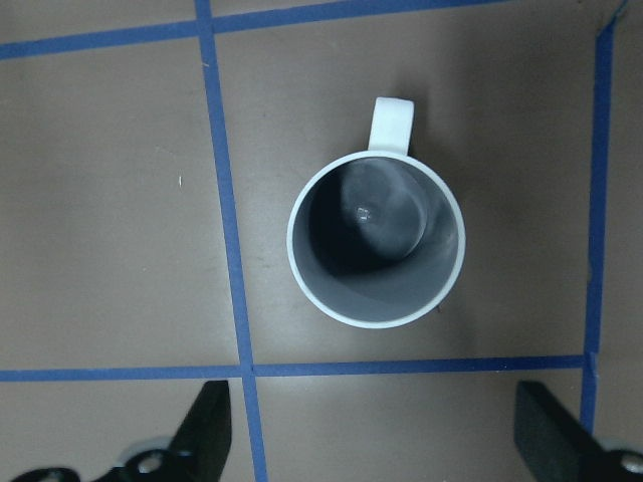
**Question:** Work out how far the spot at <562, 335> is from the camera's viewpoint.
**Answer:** 31.8 cm

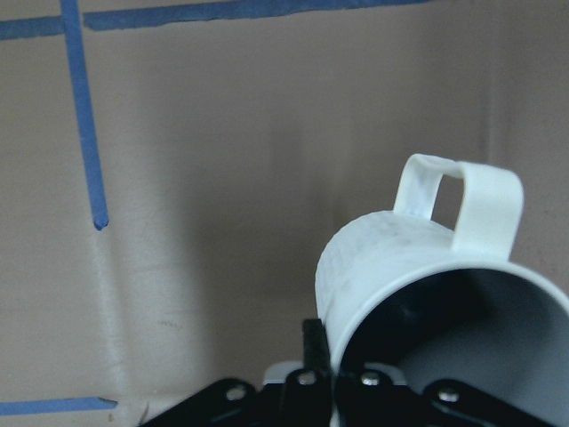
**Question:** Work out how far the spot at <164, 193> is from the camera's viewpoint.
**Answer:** 24.8 cm

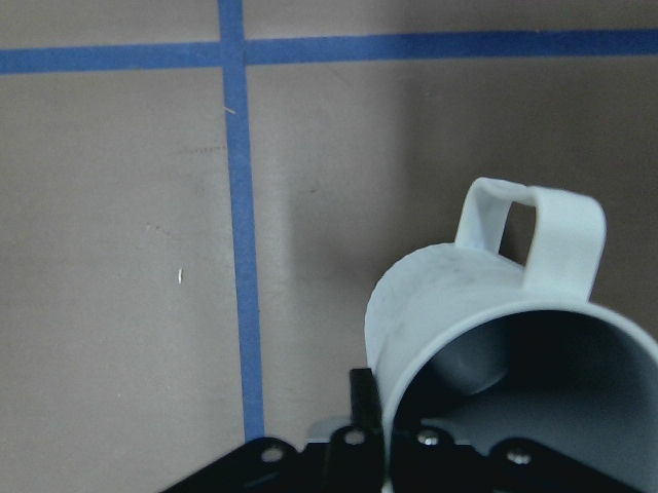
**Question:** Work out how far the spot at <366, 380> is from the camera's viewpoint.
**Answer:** 15.0 cm

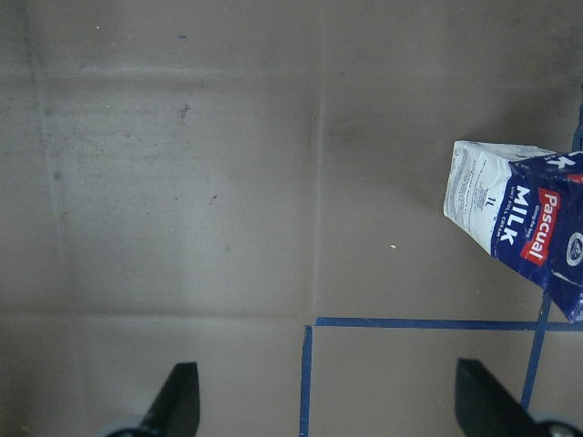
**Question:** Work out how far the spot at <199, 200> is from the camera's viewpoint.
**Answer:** 40.3 cm

